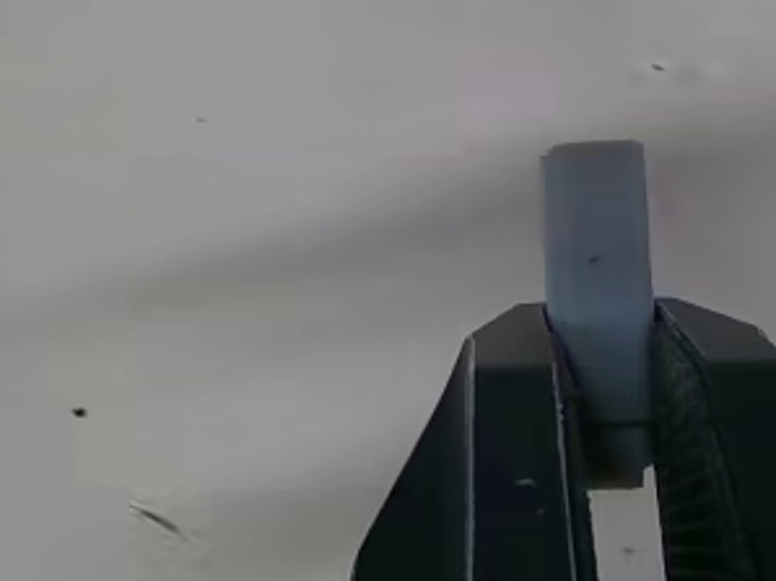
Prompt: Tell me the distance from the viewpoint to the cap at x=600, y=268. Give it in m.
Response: ~0.093 m

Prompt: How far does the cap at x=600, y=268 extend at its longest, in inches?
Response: ~1.3 in

